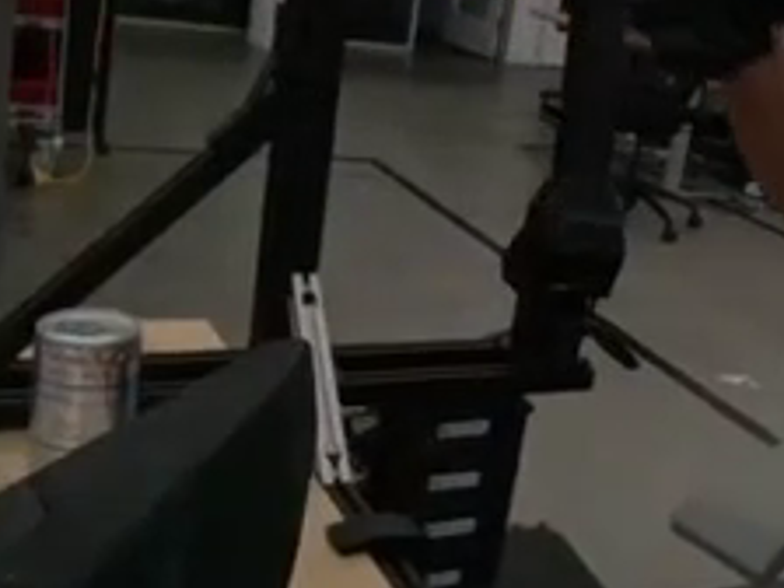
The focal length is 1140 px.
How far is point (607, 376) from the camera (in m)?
3.35
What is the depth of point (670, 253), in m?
4.71
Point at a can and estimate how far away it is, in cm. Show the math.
Location: (85, 337)
Endpoints: (36, 379), (138, 379)
Apparent span = 138 - 36 = 102 px
Actual span ≈ 5.0 cm
Depth = focal length × actual span / apparent span = 1140 × 5.0 / 102 = 55.9 cm
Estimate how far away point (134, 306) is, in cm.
322.4
